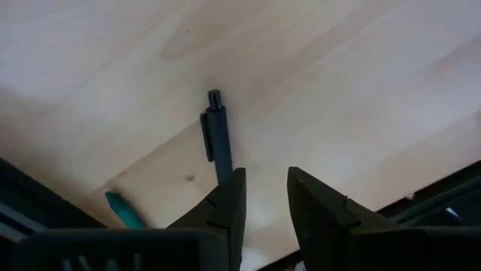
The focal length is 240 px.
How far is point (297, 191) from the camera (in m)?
0.085
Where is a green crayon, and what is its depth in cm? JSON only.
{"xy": [124, 211], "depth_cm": 15.3}
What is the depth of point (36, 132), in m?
0.127
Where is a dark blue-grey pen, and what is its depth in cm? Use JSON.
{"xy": [216, 135], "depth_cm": 13.4}
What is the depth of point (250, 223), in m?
0.178
